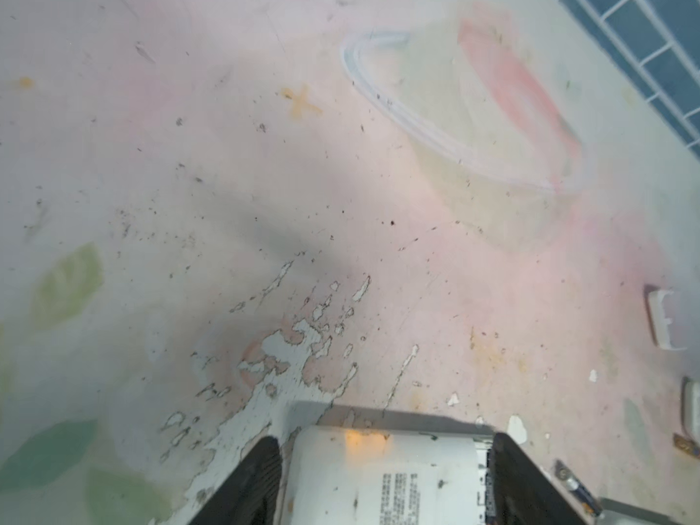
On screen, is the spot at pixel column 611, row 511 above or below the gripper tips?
below
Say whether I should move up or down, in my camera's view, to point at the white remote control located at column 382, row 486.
down
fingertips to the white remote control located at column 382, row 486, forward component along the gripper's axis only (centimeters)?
2.7 cm
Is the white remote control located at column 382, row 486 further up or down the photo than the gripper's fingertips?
down
